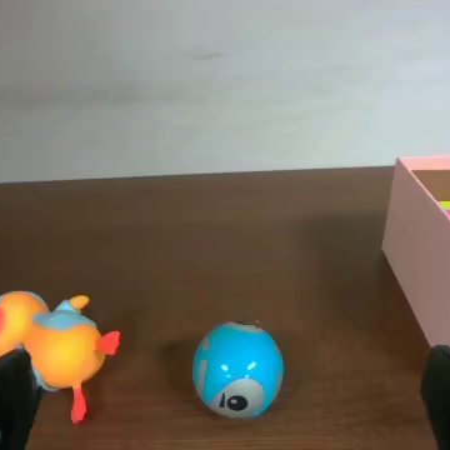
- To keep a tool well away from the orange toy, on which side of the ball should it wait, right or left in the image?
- Right
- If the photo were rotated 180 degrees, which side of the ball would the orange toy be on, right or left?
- Right
